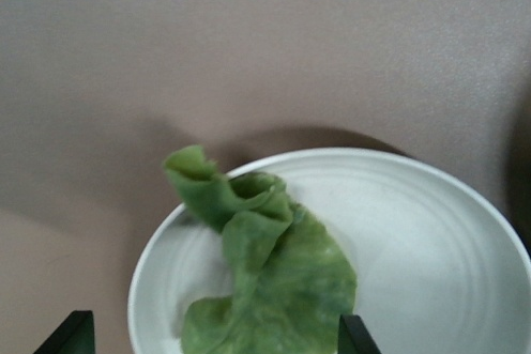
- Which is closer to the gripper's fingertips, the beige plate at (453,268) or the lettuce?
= lettuce
